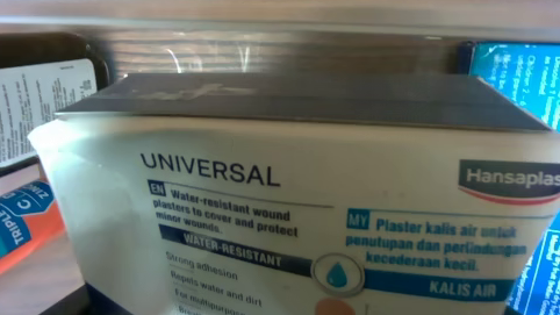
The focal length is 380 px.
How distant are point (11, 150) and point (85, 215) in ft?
0.312

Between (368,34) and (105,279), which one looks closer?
(105,279)

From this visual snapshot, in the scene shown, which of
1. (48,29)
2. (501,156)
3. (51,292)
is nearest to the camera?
(501,156)

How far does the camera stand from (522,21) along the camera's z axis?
130mm

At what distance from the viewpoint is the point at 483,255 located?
0.051m

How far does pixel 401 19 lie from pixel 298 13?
0.040 metres

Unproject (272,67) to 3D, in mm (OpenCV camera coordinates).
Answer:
(-3, -38, 159)

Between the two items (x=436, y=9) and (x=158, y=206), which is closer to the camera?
(x=158, y=206)

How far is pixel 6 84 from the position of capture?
129 mm

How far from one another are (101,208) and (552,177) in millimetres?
66

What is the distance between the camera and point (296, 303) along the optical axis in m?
0.062

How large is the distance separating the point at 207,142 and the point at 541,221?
45mm

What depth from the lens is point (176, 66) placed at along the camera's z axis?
17.0 cm

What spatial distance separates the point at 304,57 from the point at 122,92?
0.099 meters

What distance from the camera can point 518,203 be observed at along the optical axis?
4.8 cm

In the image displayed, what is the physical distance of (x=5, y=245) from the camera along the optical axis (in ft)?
0.463

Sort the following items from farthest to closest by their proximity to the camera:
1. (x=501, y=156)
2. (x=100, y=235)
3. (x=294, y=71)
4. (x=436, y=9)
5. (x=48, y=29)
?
(x=48, y=29) → (x=294, y=71) → (x=436, y=9) → (x=100, y=235) → (x=501, y=156)

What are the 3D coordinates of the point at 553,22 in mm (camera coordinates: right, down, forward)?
(95, -47, 128)

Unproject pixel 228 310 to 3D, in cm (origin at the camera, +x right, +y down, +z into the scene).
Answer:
(-0.9, 2.6, 6.6)

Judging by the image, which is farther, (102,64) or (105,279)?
(102,64)

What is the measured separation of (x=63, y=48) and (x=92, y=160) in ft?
0.376

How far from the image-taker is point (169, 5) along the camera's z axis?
0.161 metres

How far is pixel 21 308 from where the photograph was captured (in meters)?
0.259
